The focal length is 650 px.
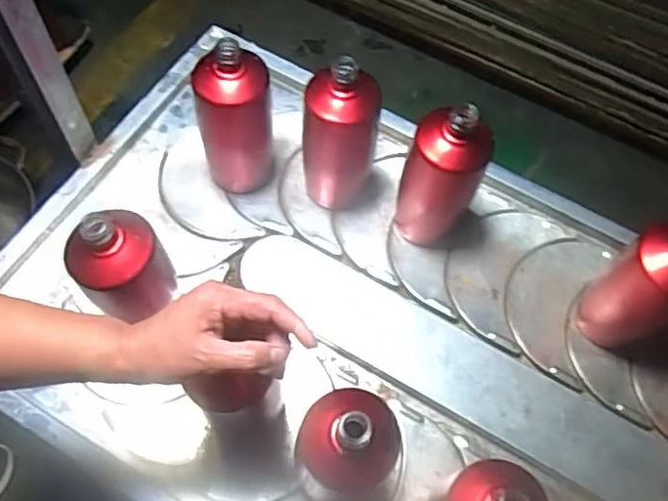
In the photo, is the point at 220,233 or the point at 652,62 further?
the point at 652,62

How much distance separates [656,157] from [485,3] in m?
0.600

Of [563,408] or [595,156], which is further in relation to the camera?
[595,156]

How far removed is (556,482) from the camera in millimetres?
654

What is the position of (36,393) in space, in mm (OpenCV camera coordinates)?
(-306, 147, 670)

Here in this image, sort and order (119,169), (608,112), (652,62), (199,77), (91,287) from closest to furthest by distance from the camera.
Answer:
(91,287), (199,77), (119,169), (652,62), (608,112)

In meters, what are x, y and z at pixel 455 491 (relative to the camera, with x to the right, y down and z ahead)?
(0.093, 0.184, 0.493)

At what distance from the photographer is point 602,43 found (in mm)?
1473

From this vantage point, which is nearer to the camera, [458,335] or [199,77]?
[199,77]

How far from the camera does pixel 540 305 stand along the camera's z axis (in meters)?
0.748

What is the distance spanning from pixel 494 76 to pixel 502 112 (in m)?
0.104

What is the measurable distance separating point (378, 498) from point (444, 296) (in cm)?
23.2

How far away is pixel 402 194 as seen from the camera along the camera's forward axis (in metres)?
0.767

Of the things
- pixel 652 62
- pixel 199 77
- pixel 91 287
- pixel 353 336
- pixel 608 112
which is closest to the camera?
pixel 91 287

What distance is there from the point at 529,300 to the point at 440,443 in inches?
7.88

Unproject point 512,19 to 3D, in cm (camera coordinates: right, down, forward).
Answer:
(42.6, -55.3, 153.7)

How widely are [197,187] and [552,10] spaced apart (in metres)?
1.064

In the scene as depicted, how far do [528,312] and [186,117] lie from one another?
0.498 m

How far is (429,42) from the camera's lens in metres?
1.703

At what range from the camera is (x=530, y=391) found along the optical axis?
0.687 m

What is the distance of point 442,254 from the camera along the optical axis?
30.49 inches

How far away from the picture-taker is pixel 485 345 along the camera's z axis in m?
0.715

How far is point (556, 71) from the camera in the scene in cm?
159.4
